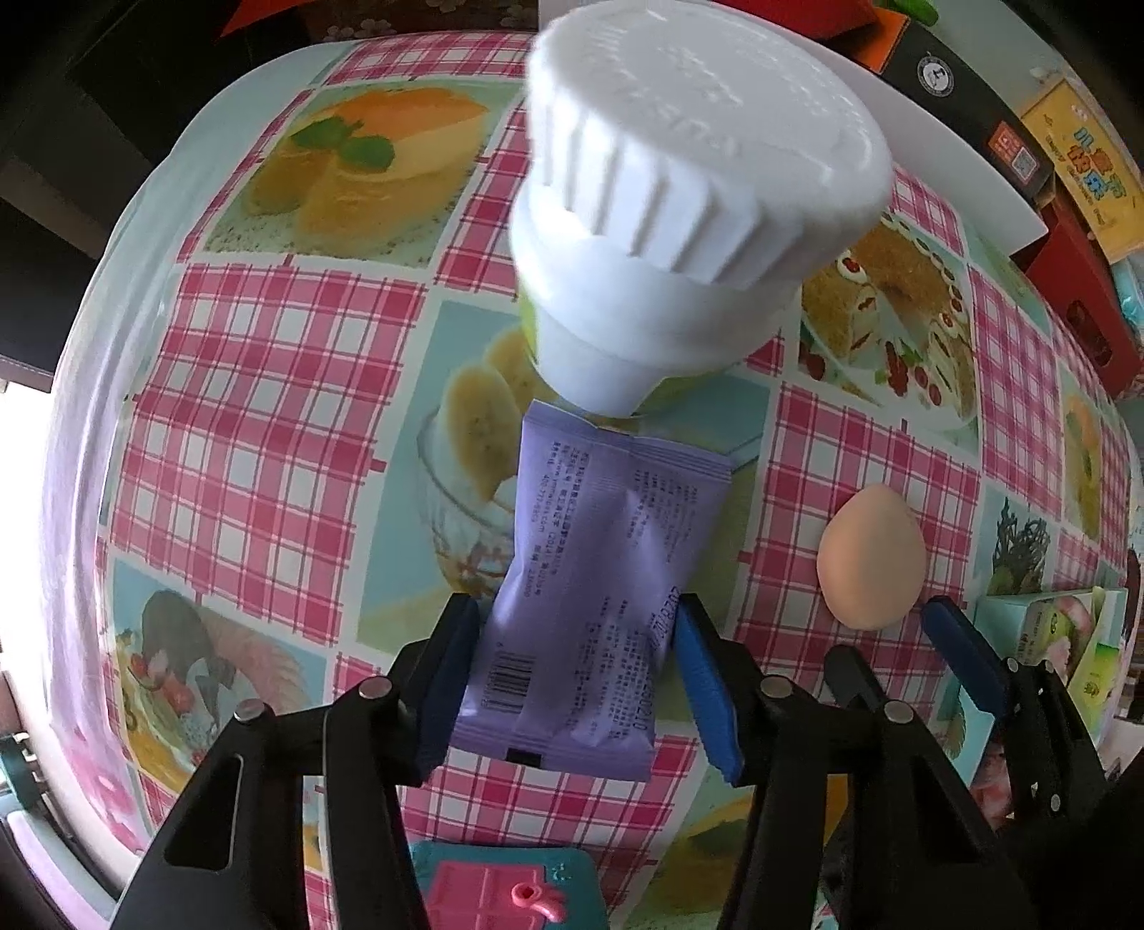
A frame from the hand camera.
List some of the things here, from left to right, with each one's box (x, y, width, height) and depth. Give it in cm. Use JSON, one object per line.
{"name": "purple snack packet", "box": [451, 401, 280, 379], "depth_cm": 9.7}
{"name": "brown egg", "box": [817, 484, 110, 146], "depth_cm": 10.8}

